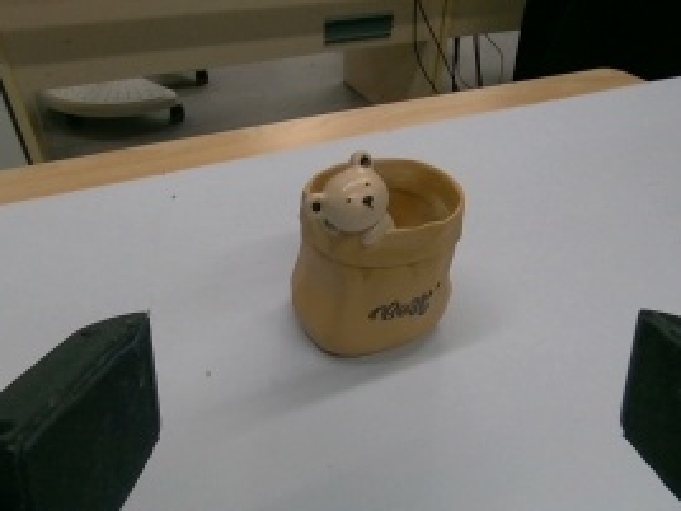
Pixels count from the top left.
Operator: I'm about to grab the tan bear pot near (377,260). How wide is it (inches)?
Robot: Approx. 2.9 in
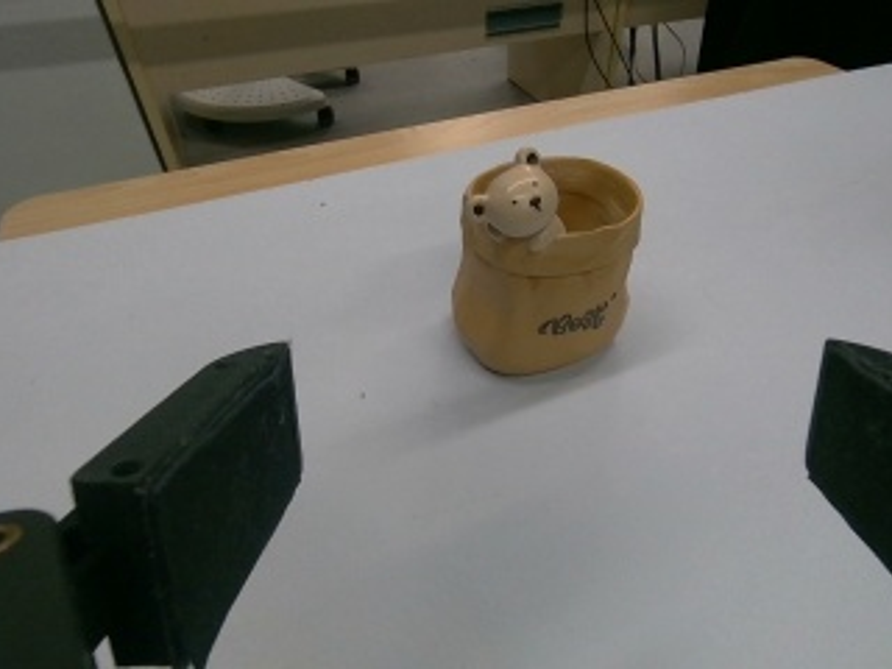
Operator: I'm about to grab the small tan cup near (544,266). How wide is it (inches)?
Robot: Approx. 2.9 in
